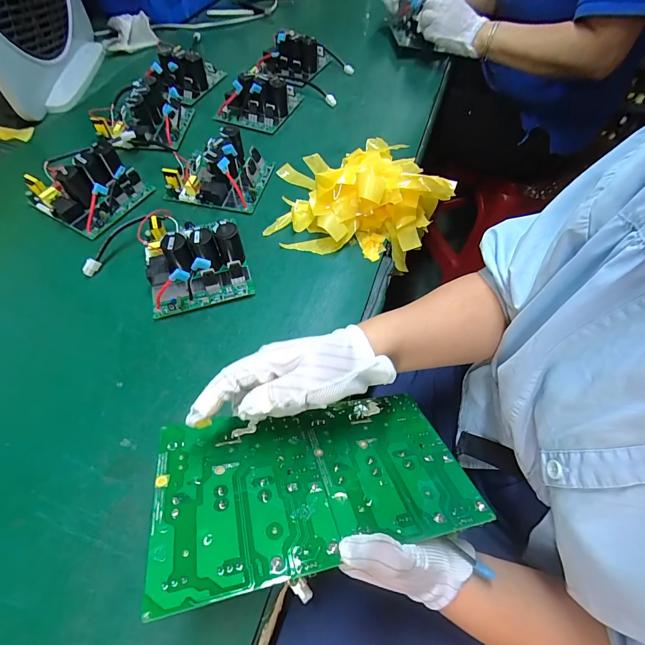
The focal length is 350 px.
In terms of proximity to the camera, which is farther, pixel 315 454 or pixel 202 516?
pixel 315 454

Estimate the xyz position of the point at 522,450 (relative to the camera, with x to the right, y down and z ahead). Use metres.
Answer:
(0.185, 0.119, 0.324)

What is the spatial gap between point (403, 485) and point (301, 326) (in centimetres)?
20.4

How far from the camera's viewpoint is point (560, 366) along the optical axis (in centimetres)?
26.9

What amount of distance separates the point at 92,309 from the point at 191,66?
1.649 feet

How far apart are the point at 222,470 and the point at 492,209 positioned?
1.036 metres

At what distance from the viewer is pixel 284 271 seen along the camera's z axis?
0.452 meters

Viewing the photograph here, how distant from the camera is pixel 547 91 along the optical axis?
2.543 ft

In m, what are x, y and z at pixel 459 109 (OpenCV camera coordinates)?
(0.307, -0.477, 0.783)

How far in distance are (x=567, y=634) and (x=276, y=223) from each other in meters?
0.509

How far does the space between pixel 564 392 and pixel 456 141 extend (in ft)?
2.469

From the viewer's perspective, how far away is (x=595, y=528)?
22.2 cm

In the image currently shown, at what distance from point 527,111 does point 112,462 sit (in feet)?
3.319

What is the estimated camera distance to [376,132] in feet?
2.167

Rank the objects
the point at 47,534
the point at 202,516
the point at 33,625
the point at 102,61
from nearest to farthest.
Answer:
the point at 202,516 → the point at 33,625 → the point at 47,534 → the point at 102,61

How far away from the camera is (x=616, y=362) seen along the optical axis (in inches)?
8.83

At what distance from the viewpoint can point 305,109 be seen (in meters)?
0.653

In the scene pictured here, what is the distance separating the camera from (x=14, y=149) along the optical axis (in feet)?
1.905

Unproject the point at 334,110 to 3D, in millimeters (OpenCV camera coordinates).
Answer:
(22, -404, 665)

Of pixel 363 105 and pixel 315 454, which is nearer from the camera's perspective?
pixel 315 454

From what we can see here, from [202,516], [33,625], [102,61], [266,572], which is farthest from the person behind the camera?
[102,61]

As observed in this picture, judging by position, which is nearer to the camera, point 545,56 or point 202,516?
point 202,516

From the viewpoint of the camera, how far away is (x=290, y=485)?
0.876ft
